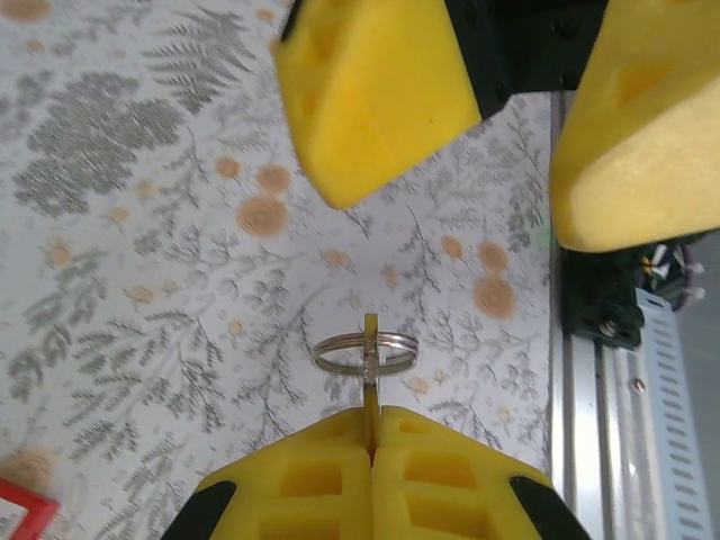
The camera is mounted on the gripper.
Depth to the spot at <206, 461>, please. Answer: 25.9 centimetres
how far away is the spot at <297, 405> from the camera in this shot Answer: 28.8 centimetres
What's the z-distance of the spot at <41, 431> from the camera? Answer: 24.6 centimetres
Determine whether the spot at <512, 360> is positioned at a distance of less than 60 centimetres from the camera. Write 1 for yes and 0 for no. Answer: 1
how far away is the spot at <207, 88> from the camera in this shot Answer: 40.4 centimetres
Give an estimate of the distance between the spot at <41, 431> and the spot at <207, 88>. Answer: 30.7 centimetres
